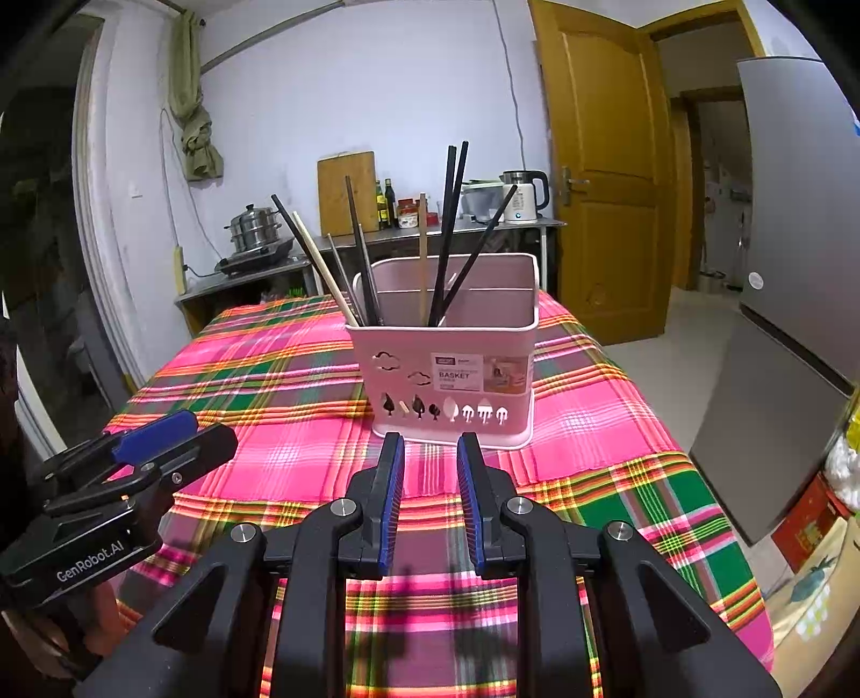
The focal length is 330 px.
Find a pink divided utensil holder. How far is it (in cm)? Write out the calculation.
Position in the image: (434, 384)
Opposite edges: (352, 343), (533, 352)
Apparent span = sqrt((533 - 352)**2 + (352 - 343)**2) = 181 px
Physical span ~ 13.6 cm
Distance = focal length * physical span / apparent span = 330 * 13.6 / 181 = 24.8 cm
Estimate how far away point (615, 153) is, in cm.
118.8
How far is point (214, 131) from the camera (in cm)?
123.3
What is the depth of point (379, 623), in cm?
14.6
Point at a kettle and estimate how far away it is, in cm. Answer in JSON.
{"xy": [521, 209], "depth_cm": 123.9}
